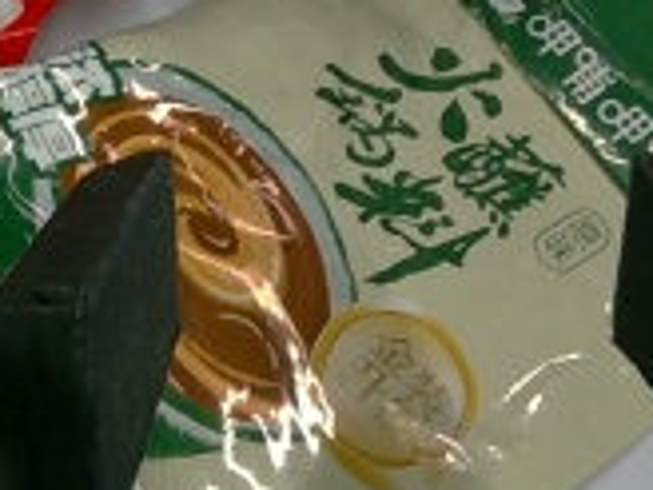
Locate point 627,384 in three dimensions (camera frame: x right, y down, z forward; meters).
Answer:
(0.054, 0.025, 0.157)

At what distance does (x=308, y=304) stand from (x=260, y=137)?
0.032 metres

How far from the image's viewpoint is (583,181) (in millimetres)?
175

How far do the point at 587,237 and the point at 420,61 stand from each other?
4.9 cm

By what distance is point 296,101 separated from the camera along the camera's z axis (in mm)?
159

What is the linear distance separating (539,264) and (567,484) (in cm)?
3.9

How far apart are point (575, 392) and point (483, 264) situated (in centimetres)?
2.7

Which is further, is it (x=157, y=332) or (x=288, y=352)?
(x=288, y=352)

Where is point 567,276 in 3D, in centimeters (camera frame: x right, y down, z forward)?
(4.5, 0.6, 16.4)

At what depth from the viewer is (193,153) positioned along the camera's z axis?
0.146 m

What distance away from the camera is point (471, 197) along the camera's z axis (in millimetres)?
166

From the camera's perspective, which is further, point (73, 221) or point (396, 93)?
point (396, 93)

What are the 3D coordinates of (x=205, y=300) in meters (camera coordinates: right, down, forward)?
(-0.019, 0.008, 0.136)

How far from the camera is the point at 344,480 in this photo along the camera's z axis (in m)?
0.134

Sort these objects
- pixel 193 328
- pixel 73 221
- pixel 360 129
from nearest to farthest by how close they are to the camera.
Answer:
pixel 73 221, pixel 193 328, pixel 360 129

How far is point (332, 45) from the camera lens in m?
0.170

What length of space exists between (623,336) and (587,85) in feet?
0.303

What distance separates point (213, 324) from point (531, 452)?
5.7cm

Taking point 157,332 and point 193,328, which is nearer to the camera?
point 157,332

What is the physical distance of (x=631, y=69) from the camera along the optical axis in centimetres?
18.1

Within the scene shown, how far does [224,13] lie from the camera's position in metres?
0.167

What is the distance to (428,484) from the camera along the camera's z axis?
13.9cm

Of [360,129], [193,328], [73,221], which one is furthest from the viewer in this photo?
[360,129]
